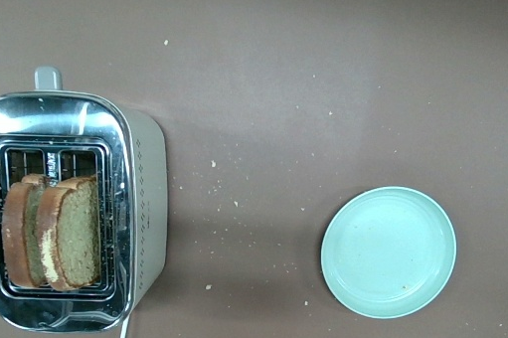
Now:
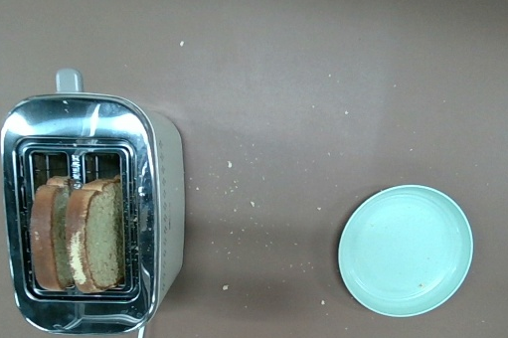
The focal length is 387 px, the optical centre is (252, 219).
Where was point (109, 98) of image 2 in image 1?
[85, 97]
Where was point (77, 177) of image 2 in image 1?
[52, 175]
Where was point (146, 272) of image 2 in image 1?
[124, 271]
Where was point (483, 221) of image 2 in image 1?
[467, 223]
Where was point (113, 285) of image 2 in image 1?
[89, 283]
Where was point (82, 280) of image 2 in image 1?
[54, 278]
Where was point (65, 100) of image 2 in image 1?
[40, 98]
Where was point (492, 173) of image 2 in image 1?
[476, 175]
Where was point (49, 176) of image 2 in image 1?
[26, 173]
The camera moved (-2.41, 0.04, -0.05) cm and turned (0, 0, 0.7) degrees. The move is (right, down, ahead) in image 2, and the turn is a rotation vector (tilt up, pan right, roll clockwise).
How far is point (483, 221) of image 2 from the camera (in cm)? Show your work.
Same point in image 1: (467, 223)
Lens distortion: small
With the camera's turn undone = (467, 223) rotated by (0, 0, -0.7) degrees = (467, 220)
Disparity in x = 467 - 483 = -16 px
Pixels from centre = 467 - 252 = 215 px
Depth = (focal length * move right - pixels from centre * move ahead) / disparity = (387 * (-2.41) - 215 * (-0.05)) / (-16) = (-932.67 - (-10.75)) / (-16) = -921.92 / (-16) = 57.6 cm
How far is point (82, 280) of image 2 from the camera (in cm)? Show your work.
Same point in image 1: (54, 278)
Lens distortion: small
With the camera's turn undone = (54, 278) rotated by (0, 0, -0.7) degrees = (55, 280)
Disparity in x = 55 - 82 = -27 px
Pixels from centre = 55 - 252 = -197 px
Depth = (focal length * move right - pixels from centre * move ahead) / disparity = (387 * (-2.41) - (-197) * (-0.05)) / (-27) = (-932.67 - 9.85) / (-27) = -942.52 / (-27) = 34.9 cm
